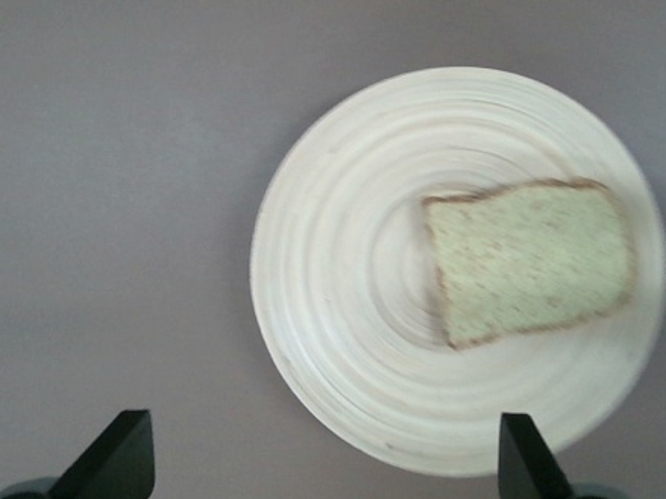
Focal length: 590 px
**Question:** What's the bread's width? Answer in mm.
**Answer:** 139

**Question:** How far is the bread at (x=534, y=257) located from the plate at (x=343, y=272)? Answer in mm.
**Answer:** 144

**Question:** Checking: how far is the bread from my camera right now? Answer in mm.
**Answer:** 430

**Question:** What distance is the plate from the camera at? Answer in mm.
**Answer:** 460

